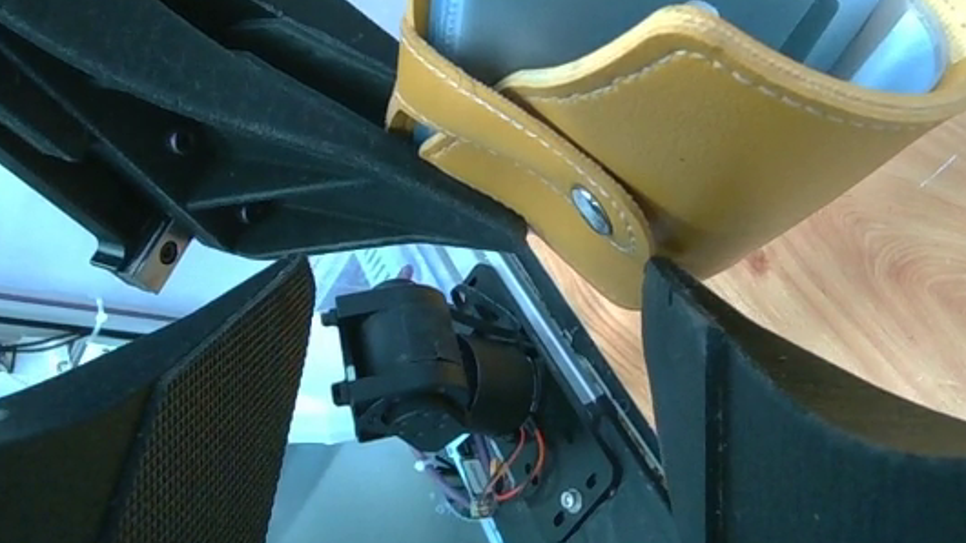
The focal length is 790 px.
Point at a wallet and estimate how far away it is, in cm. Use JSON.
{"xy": [695, 35], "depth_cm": 9.5}
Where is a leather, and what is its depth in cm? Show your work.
Location: (711, 139)
Edge pixels: (403, 29), (936, 123)
Size in the image = √((936 - 403)² + (123 - 29)²) = 541 px
Actual size ≈ 8.2 cm
Depth = focal length · actual size / size in the image = 790 · 8.2 / 541 = 12.0 cm
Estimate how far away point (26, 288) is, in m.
0.681
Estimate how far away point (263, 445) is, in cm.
11.7
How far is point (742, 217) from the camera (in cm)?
12.4
